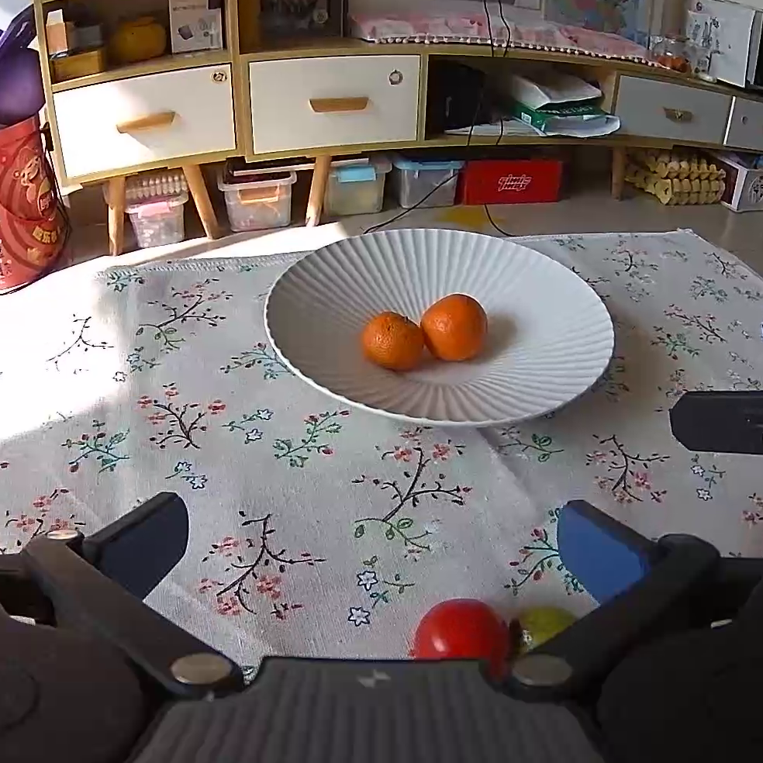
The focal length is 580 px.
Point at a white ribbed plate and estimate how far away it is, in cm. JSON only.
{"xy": [514, 281], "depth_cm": 39.3}
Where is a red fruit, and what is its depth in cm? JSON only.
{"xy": [460, 628], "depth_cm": 19.3}
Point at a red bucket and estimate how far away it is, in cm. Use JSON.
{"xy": [3, 211], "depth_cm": 97.7}
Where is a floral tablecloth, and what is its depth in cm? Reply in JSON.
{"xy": [236, 458], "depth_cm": 29.2}
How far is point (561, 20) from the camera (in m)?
1.36
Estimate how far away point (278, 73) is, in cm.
101.8
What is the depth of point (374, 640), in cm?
21.7
